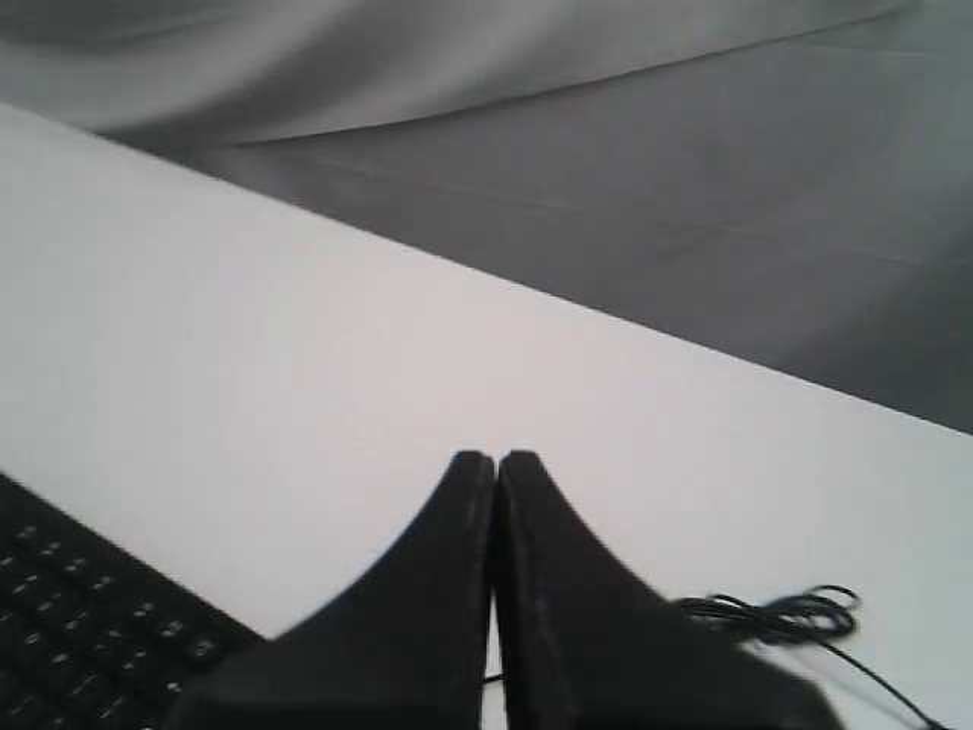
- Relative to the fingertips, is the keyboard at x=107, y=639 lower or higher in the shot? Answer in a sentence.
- The keyboard at x=107, y=639 is lower in the shot.
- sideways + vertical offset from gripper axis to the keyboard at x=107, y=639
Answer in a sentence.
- The alignment correction needed for the keyboard at x=107, y=639 in gripper coordinates is 176 millimetres left and 182 millimetres down.
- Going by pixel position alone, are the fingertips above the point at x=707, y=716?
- Yes.
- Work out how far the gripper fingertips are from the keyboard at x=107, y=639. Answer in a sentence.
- The keyboard is located 312 millimetres from the end effector's fingertips.
